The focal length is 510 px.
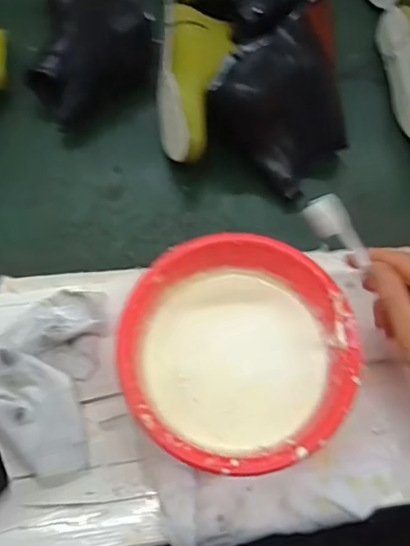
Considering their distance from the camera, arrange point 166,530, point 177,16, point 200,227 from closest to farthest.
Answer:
point 166,530 → point 200,227 → point 177,16

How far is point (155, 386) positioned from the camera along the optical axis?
0.425m

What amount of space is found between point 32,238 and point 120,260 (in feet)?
0.393

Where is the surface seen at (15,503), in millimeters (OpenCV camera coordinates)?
(-150, 183, 410)

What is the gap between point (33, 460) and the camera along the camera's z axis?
42.8cm

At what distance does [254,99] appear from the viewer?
54.8cm

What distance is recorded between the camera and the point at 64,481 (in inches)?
16.68

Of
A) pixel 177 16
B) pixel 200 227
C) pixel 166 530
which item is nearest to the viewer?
pixel 166 530

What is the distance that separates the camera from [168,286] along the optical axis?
0.444m

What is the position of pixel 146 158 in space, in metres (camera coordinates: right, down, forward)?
(-0.070, -0.137, 0.613)

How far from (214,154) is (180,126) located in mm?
68

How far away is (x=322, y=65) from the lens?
0.567m

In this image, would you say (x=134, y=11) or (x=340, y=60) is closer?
(x=134, y=11)

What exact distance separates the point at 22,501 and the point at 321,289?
11.73 inches

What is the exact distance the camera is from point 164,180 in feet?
1.982

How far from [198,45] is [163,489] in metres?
0.482

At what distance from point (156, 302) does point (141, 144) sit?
0.854ft

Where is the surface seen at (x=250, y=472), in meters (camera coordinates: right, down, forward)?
(0.034, 0.146, 0.369)

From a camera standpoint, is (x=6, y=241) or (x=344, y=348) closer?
(x=344, y=348)

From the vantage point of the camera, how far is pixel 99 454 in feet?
1.431

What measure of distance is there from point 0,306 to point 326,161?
392 millimetres

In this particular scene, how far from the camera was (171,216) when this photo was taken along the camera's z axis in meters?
0.570

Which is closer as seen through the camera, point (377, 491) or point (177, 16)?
point (377, 491)
